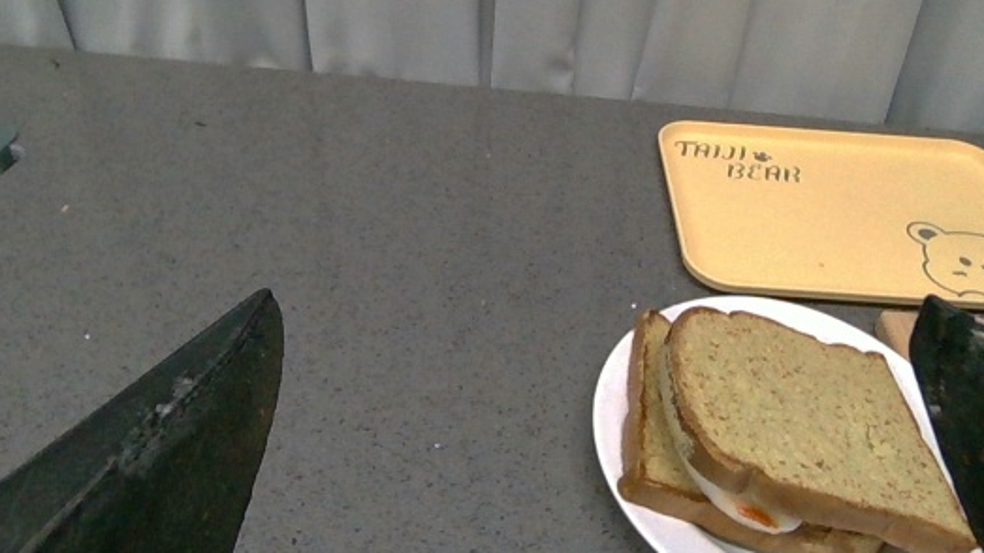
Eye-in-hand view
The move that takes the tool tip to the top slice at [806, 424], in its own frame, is 12.2cm to the right, 20.5cm down and 16.5cm forward.
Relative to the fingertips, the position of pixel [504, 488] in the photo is lower.
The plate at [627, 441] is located 29.1cm from the end effector's fingertips.
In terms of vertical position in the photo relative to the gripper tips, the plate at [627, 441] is further down.
